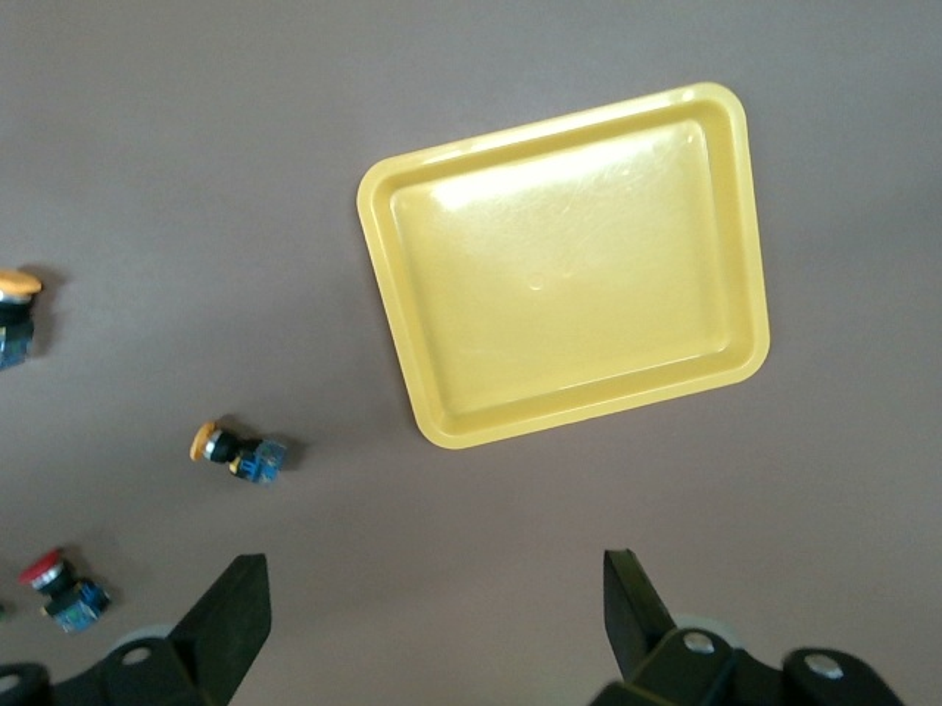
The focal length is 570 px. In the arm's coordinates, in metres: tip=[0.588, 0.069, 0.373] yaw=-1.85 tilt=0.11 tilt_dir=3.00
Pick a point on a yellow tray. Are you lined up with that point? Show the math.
Yellow tray: at (420, 397)
Where the gripper would land: (452, 327)
Offset right in the image ≈ -0.029 m
Offset up in the image ≈ -0.060 m
Image right, in the arm's axes = (cos(yaw), sin(yaw)) = (cos(-1.85), sin(-1.85)) = (-0.276, -0.961)
Image up, in the arm's axes = (-sin(yaw), cos(yaw)) = (0.961, -0.276)
Move = offset right * image right + offset up * image up = -0.029 * (-0.276, -0.961) + (-0.060) * (0.961, -0.276) = (-0.050, 0.044) m
Target = tip + move = (0.588, 0.069) + (-0.050, 0.044) = (0.538, 0.113) m
Length of the move = sqrt((-0.050)^2 + 0.044^2) = 0.067 m
Lined up (within 0.02 m)? 0.067 >= 0.02, so no
